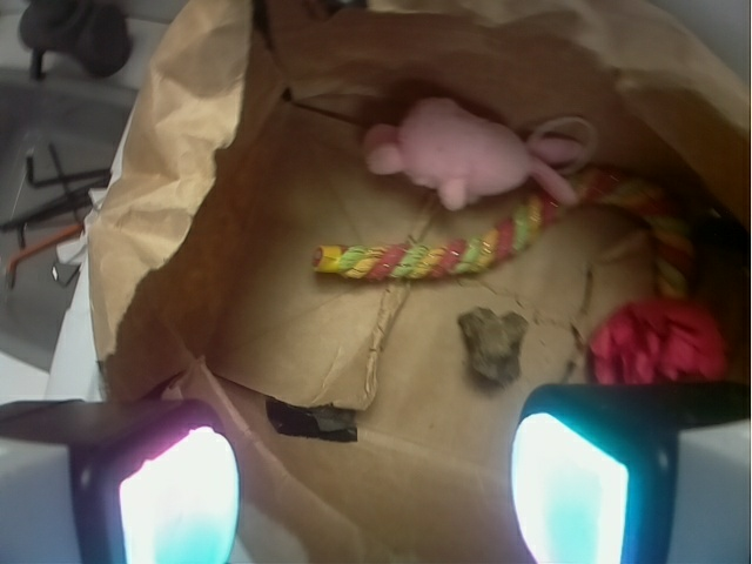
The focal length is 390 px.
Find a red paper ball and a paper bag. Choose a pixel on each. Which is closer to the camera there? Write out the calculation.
Red paper ball: pixel (656, 342), depth ≈ 17.4 cm
Paper bag: pixel (152, 223), depth ≈ 9.8 cm
Comparison: 9.8 < 17.4
Answer: paper bag
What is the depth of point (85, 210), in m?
0.318
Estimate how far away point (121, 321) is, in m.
0.083
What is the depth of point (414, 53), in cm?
16.6
